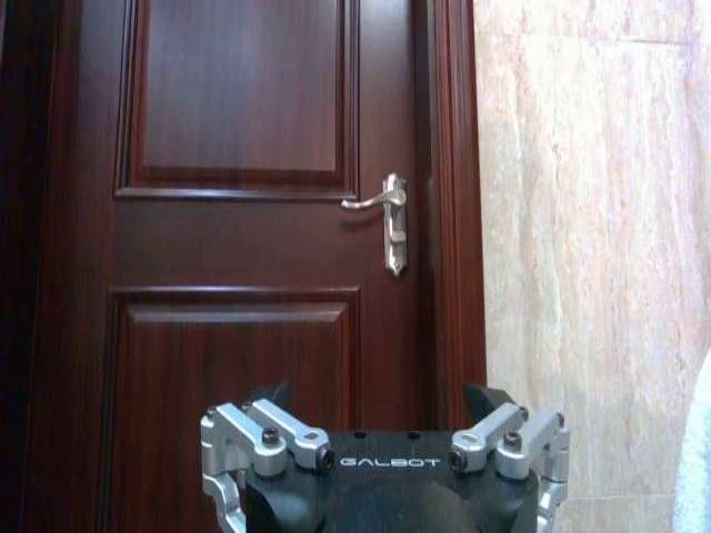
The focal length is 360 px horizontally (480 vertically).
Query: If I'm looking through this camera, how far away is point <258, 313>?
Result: 65.6cm
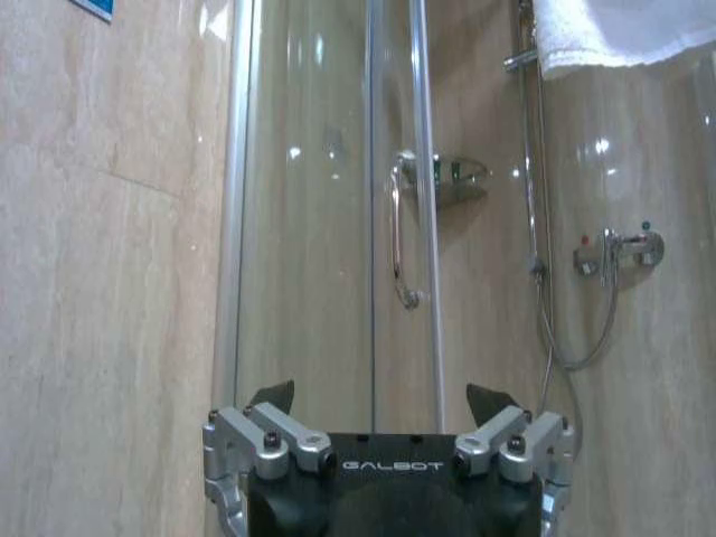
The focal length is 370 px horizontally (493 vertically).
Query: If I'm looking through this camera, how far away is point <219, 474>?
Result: 15.4cm
